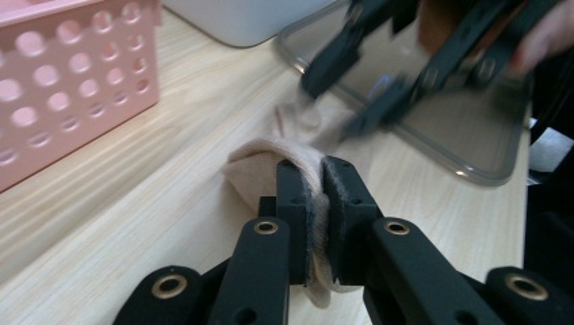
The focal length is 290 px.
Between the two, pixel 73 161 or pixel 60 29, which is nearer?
pixel 60 29

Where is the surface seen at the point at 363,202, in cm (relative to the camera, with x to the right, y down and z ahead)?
(2.0, 1.1, 7.9)

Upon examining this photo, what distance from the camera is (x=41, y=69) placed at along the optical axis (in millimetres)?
123

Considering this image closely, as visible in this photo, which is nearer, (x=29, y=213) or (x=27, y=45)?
(x=27, y=45)

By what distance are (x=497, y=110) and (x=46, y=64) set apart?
35.8 cm

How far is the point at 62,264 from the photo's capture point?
134 mm

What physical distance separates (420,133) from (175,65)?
20.5 cm

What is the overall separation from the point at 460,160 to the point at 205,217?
0.656 ft

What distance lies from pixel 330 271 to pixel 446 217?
0.490ft

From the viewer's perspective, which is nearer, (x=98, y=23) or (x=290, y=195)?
(x=290, y=195)

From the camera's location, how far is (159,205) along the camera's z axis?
0.529 feet

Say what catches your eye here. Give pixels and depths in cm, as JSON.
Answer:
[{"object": "fabric", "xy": [253, 159], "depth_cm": 14.1}]

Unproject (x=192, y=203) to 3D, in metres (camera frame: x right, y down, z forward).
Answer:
(-0.053, 0.023, 0.166)

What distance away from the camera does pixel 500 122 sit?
283 millimetres

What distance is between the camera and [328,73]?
0.519ft

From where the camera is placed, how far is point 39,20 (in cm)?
11.2

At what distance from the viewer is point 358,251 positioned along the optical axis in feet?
0.26

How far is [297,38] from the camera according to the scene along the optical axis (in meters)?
0.29
